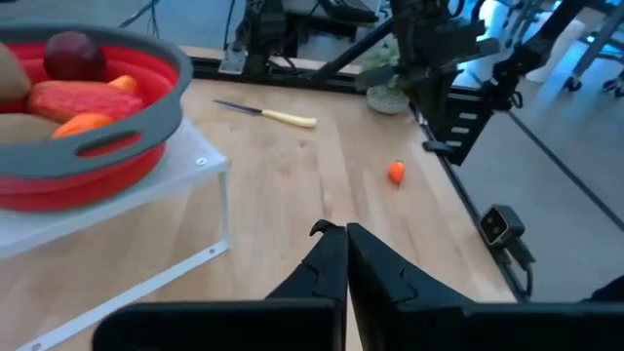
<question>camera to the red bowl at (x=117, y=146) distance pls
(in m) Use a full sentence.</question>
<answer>In this image, the depth of the red bowl at (x=117, y=146) is roughly 0.18 meters.</answer>
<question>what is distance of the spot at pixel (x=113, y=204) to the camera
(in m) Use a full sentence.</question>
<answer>Measured from the camera, the spot at pixel (x=113, y=204) is 0.24 meters away.</answer>
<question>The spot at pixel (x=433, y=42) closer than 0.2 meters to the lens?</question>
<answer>nope</answer>
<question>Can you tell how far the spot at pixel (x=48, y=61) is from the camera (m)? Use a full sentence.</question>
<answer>Relative to the camera, the spot at pixel (x=48, y=61) sits at a depth of 0.25 meters.</answer>
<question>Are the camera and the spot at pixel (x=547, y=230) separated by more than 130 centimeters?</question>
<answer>yep</answer>
